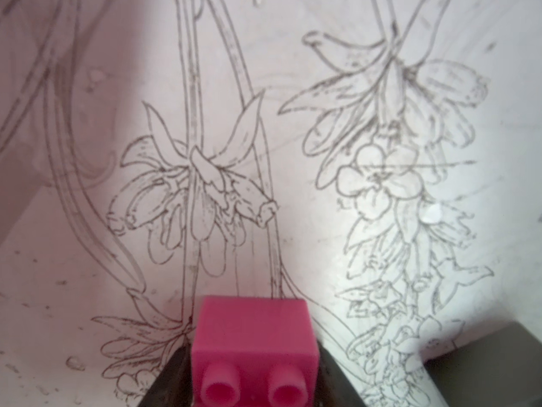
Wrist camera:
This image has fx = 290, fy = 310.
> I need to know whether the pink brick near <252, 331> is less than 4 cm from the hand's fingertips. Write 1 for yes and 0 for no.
1
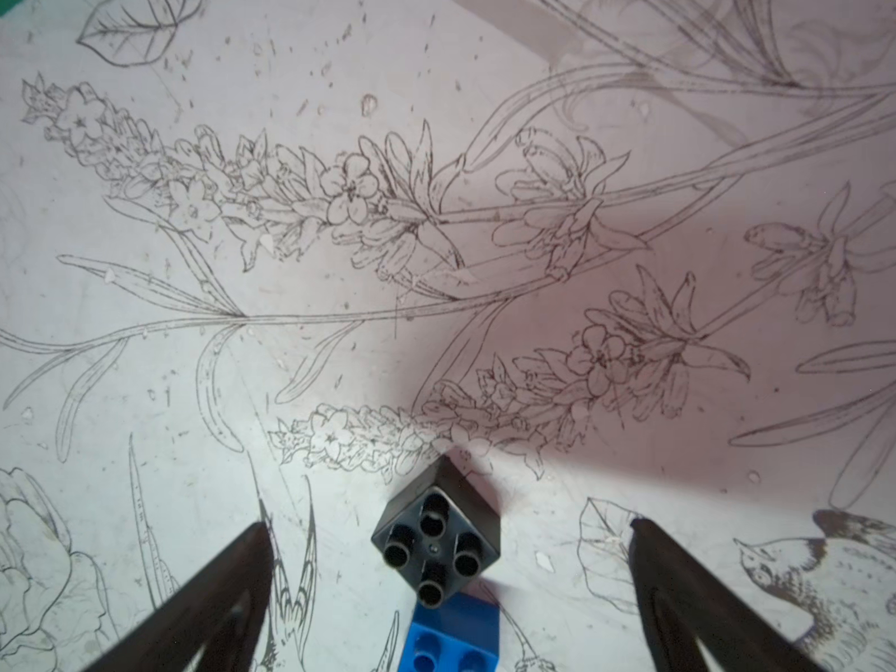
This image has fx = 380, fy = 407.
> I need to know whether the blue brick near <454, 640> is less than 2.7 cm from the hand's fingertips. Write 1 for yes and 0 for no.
0
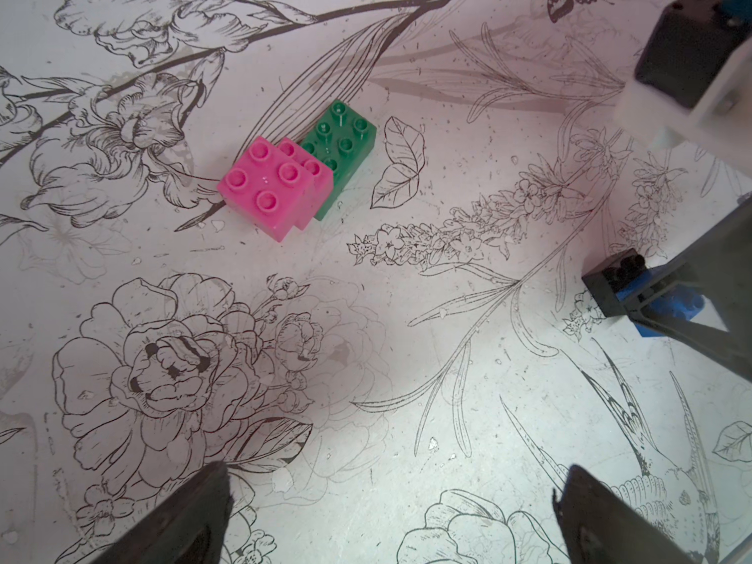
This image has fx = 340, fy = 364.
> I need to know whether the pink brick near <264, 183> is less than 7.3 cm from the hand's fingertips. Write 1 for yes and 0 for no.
0
